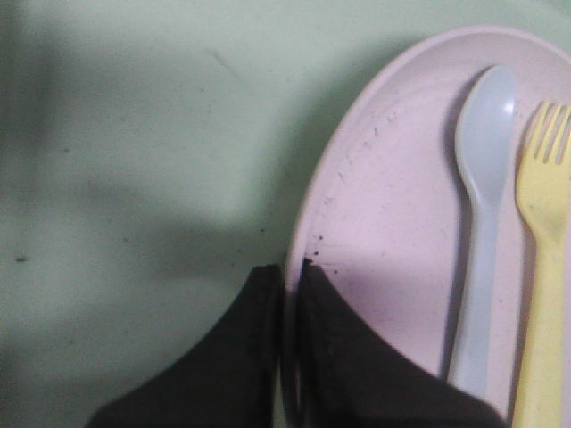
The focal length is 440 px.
How far off is the spot at pixel (320, 364) from whoever took this picture?
A. 1 centimetre
B. 4 centimetres
C. 7 centimetres
D. 2 centimetres

C

From the camera's point of view, is the spot at pixel (463, 398) or the spot at pixel (479, 330) farther away?
A. the spot at pixel (463, 398)
B. the spot at pixel (479, 330)

B

Where along the depth axis is the spot at pixel (82, 252), counting from the camera?
A. 11 centimetres
B. 23 centimetres

A

